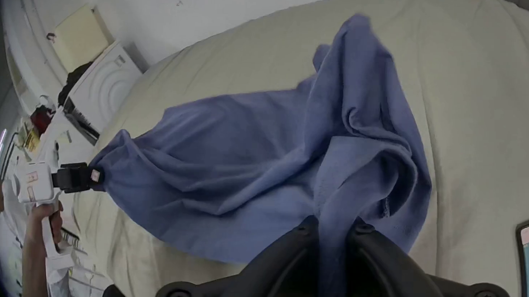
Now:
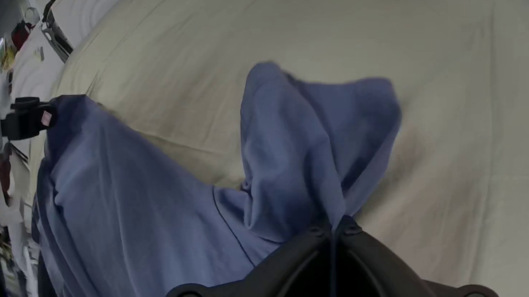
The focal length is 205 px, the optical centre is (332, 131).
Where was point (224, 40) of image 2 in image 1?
[269, 90]
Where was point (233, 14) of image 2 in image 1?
[265, 75]
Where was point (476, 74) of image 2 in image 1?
[408, 65]
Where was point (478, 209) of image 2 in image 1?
[421, 120]
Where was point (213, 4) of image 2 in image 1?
[245, 72]
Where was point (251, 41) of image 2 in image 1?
[286, 87]
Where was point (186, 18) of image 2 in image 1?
[229, 84]
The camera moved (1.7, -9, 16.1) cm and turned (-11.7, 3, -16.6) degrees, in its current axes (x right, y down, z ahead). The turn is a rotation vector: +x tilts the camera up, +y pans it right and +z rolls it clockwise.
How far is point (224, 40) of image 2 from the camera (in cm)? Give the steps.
In image 1: (269, 90)
Lens distortion: too large to triangulate
Estimated depth ≈ 20.1 cm
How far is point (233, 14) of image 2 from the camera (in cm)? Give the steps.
In image 1: (265, 75)
Lens distortion: too large to triangulate
Estimated depth ≈ 23.0 cm
